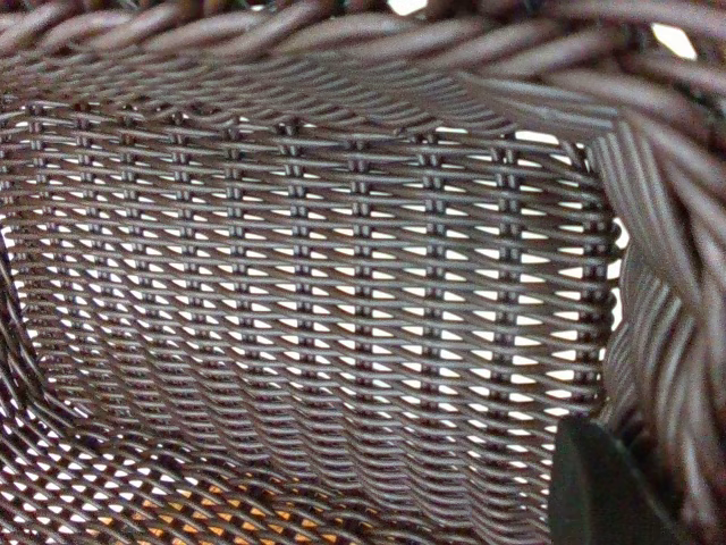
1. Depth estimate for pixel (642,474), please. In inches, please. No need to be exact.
4 inches from the camera.
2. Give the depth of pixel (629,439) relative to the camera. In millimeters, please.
Somewhere near 114 millimeters.
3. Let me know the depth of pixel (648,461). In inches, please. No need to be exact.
About 4 inches from the camera.
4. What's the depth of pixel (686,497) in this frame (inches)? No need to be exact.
4 inches or so.
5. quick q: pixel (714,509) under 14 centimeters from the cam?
yes
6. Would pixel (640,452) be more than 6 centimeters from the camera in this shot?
yes
